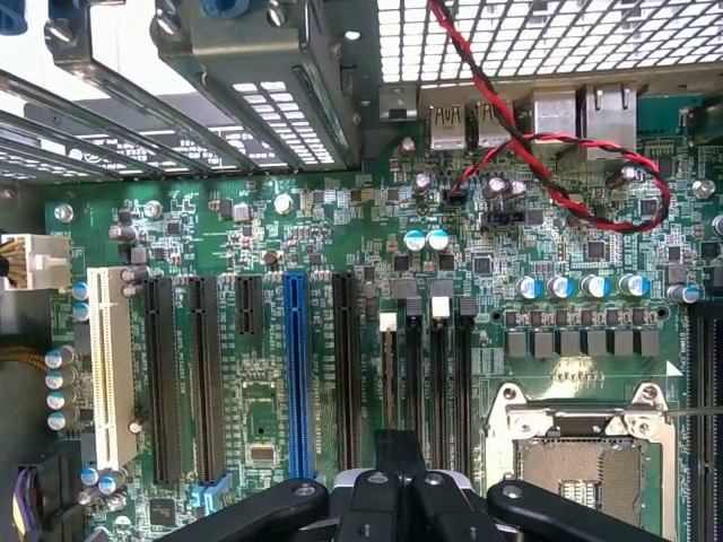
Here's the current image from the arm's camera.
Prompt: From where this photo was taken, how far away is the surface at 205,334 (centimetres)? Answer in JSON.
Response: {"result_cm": 18.9}

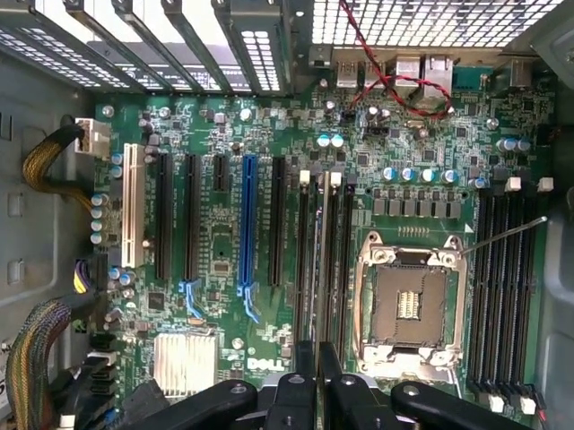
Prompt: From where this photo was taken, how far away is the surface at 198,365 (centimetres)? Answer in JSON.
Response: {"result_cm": 25.2}

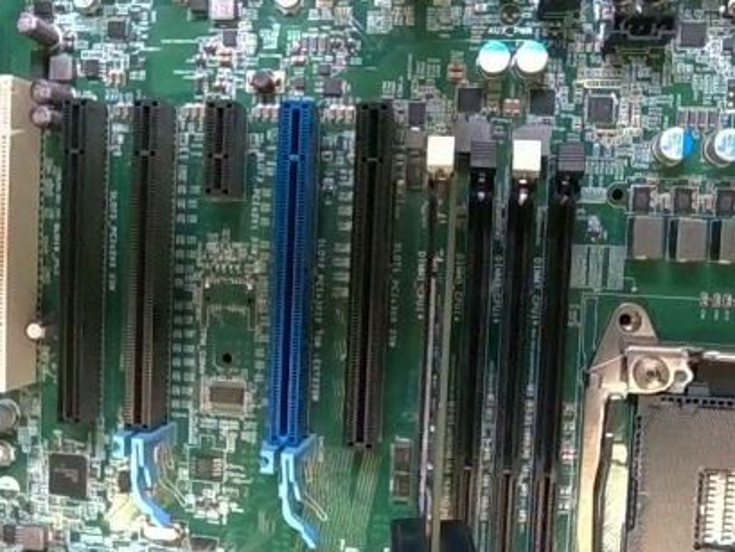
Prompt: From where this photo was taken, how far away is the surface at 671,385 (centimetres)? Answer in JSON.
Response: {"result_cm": 18.0}

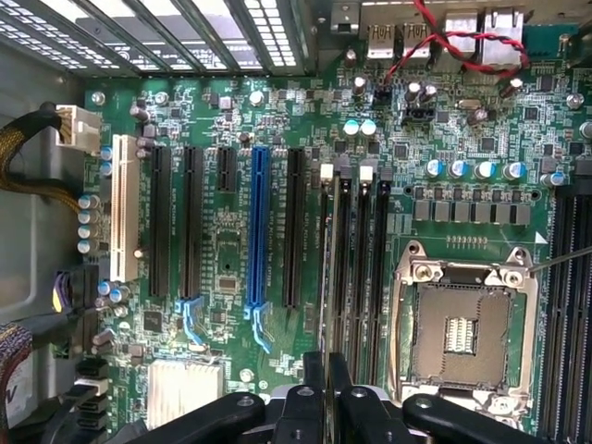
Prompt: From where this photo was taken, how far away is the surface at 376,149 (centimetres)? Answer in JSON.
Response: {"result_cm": 20.6}

